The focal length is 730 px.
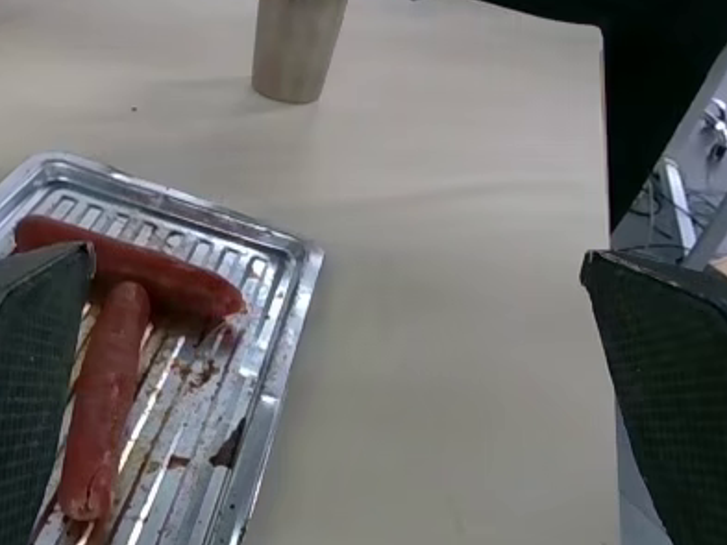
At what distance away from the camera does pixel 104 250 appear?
0.272 m

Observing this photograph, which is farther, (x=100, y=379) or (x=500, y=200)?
(x=500, y=200)

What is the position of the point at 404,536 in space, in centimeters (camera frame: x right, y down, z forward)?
(1.2, 7.9, 22.3)

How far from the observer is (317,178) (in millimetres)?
379

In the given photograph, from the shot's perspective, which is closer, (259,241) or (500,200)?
(259,241)

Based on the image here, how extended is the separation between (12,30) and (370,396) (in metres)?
0.358

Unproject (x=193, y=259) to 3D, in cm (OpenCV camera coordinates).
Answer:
(-7.0, -0.5, 29.5)

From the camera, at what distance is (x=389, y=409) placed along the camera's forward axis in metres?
0.259

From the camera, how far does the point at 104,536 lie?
194mm

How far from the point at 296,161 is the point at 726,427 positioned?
13.00 inches

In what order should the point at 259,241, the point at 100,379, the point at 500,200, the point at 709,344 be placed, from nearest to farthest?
1. the point at 709,344
2. the point at 100,379
3. the point at 259,241
4. the point at 500,200

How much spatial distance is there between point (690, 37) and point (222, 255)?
0.759 meters

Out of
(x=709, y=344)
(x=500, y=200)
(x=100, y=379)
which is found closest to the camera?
(x=709, y=344)

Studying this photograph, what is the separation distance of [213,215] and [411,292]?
3.65 inches

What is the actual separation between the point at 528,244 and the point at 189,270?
18.0cm

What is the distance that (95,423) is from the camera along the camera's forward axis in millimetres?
212

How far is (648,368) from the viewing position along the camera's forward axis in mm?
90

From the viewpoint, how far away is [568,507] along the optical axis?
9.78 inches

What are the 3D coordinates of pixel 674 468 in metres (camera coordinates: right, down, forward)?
(0.034, 0.021, 0.084)

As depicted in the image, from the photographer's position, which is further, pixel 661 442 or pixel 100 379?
pixel 100 379

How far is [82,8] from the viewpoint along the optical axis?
497 mm

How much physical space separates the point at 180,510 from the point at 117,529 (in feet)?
0.059

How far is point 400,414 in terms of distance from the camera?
0.847 ft
